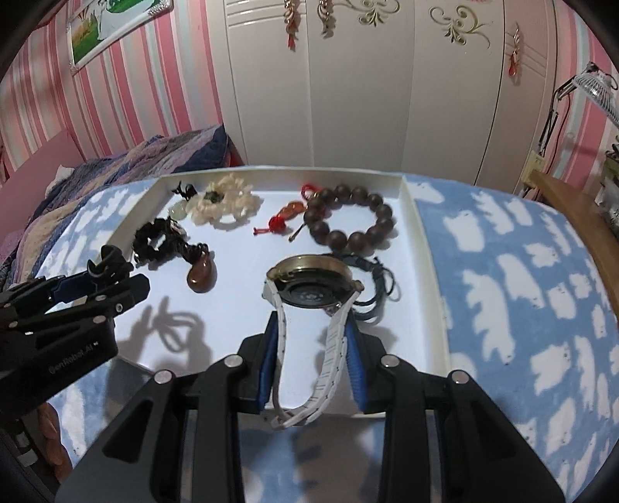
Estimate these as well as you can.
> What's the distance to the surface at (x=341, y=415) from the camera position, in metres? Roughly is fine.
0.13 m
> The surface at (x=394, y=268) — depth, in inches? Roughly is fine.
8 in
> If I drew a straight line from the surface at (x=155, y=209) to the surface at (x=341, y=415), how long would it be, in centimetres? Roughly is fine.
33 cm
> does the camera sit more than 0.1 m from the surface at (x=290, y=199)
Yes
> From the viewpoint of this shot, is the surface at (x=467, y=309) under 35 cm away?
Yes
